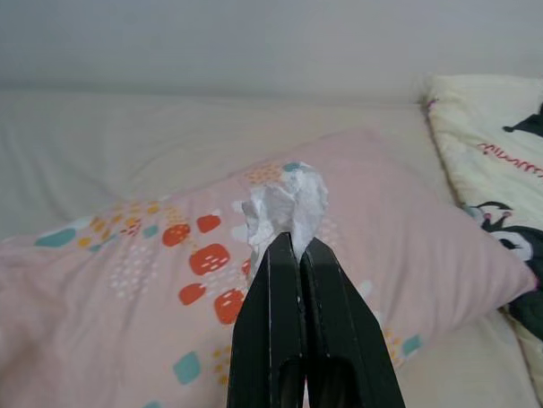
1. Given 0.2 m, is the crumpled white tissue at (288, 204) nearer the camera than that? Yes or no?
Yes
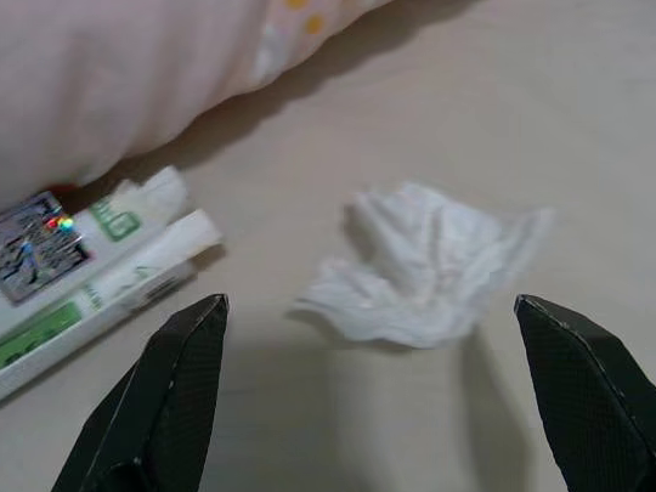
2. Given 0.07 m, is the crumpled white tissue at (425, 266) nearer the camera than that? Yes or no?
No
